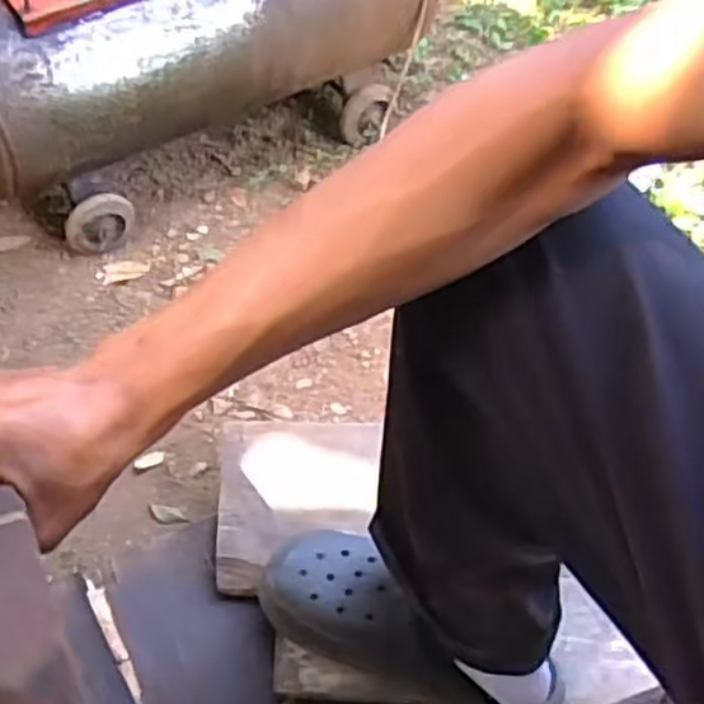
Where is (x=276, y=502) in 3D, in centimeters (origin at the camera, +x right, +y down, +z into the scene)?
(-8.2, 15.7, 87.0)

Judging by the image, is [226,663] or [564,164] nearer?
[564,164]

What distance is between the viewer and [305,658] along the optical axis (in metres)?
0.785

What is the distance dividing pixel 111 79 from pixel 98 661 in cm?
65.9

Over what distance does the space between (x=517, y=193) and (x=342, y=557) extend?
485 mm

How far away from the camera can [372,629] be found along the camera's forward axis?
2.407 ft

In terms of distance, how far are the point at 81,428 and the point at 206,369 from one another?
6.0 cm

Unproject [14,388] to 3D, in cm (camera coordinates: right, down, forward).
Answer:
(-14.5, 1.6, 34.7)

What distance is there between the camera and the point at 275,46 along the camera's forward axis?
110.3cm

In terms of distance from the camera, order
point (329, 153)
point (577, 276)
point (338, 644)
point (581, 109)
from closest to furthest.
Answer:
point (581, 109), point (577, 276), point (338, 644), point (329, 153)

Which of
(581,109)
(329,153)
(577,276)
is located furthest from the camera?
(329,153)

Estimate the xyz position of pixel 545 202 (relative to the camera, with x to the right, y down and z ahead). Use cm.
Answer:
(8.1, -6.4, 38.6)

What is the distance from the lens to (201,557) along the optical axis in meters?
0.874

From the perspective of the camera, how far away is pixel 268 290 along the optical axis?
37.3cm

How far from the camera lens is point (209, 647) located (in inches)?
32.34

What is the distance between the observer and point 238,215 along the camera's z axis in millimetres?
1217

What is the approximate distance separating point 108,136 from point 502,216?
0.787m

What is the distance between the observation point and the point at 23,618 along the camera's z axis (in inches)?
9.35

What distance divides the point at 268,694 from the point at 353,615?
14.3 centimetres

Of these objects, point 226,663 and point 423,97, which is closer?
point 226,663

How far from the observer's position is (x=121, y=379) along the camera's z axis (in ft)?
1.224

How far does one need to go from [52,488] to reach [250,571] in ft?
1.752

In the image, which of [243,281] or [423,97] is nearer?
[243,281]
